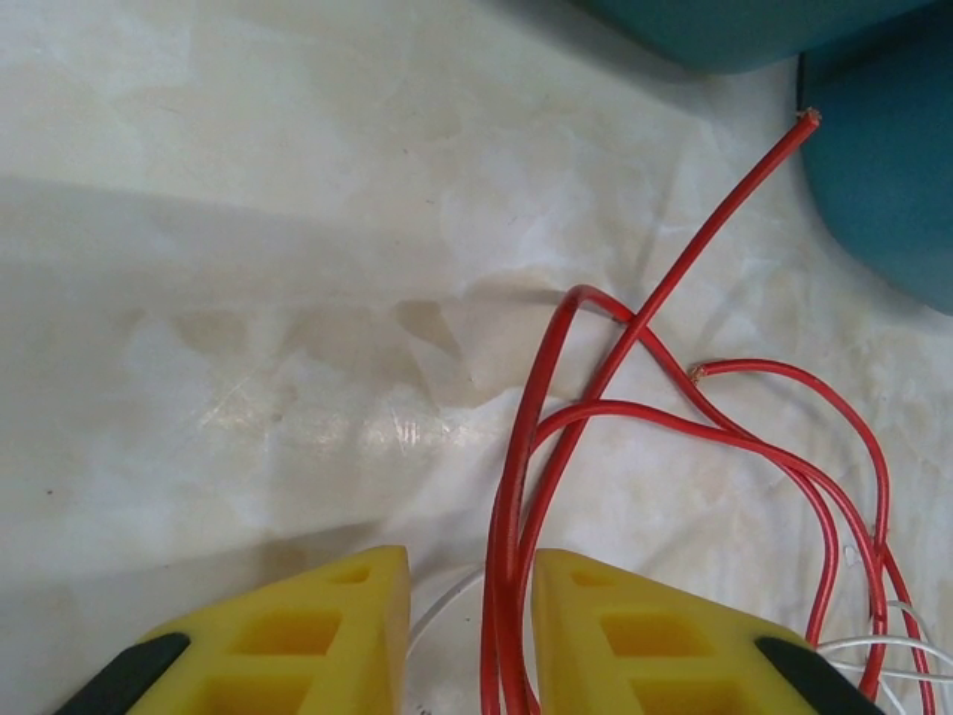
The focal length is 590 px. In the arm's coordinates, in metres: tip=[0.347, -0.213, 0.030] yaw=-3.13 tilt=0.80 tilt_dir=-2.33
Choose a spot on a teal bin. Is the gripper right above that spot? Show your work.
Teal bin: at (709, 36)
Where the gripper would land: (423, 557)
Offset right in the picture ≈ 0.056 m
Offset up in the picture ≈ 0.108 m
Picture right, in the arm's axes = (cos(yaw), sin(yaw)) = (cos(-3.13), sin(-3.13)) = (-1.000, -0.012)
Picture up, in the arm's axes = (-sin(yaw), cos(yaw)) = (0.012, -1.000)
Move = offset right * picture right + offset up * picture up = 0.056 * (-1.000, -0.012) + 0.108 * (0.012, -1.000) = (-0.055, -0.109) m
New position = tip + move = (0.347, -0.213) + (-0.055, -0.109) = (0.292, -0.322) m
Distance to move = sqrt((-0.055)^2 + (-0.109)^2) = 0.122 m
Lined up (within 0.02 m)? 0.122 >= 0.02, so no
